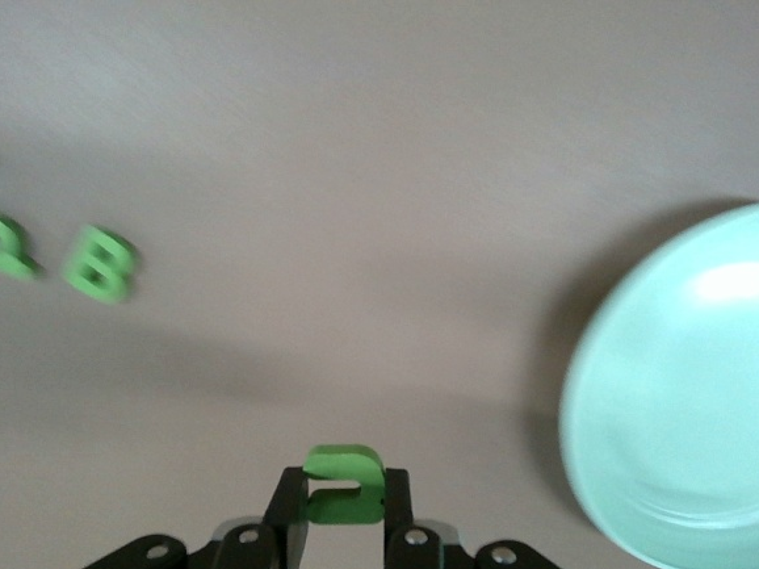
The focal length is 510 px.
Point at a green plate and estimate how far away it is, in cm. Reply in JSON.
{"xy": [678, 408], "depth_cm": 26.3}
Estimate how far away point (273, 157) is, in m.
0.23
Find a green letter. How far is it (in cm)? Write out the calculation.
Position in the image: (100, 268)
Opposite edges: (89, 296), (118, 235)
Size in pixels = sqrt((118 - 89)^2 + (296 - 235)^2) = 68 px
Actual size: about 3.2 cm
Depth = focal length * actual size / size in pixels = 510 * 3.2 / 68 = 24.0 cm
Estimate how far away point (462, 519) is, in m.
0.28
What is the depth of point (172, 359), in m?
0.26
